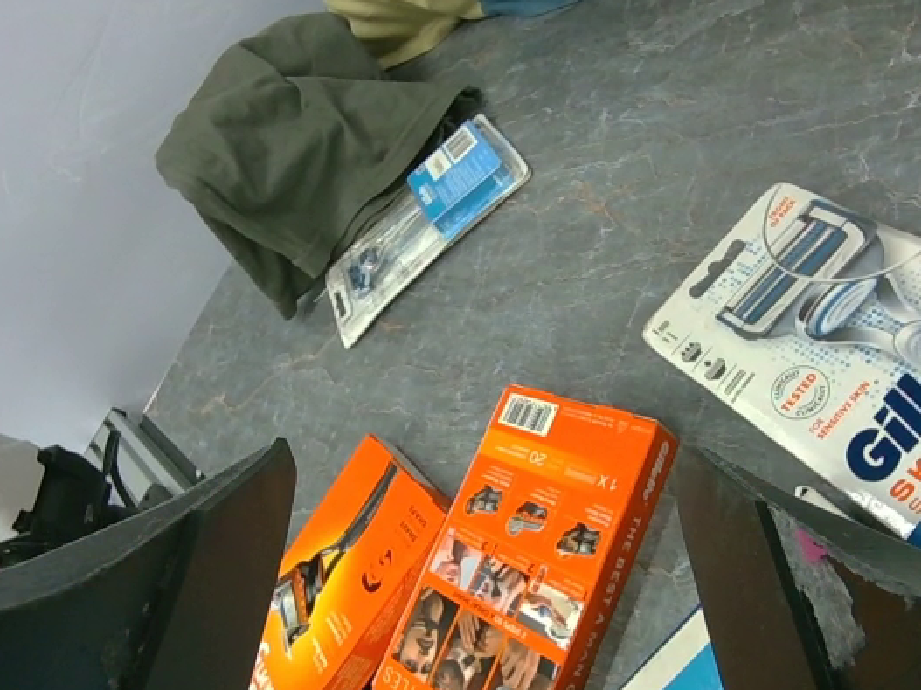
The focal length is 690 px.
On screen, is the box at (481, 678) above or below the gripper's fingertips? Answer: below
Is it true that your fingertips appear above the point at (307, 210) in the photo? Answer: no
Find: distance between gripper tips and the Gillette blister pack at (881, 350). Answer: 7.7 inches
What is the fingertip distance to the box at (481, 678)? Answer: 8.0 inches
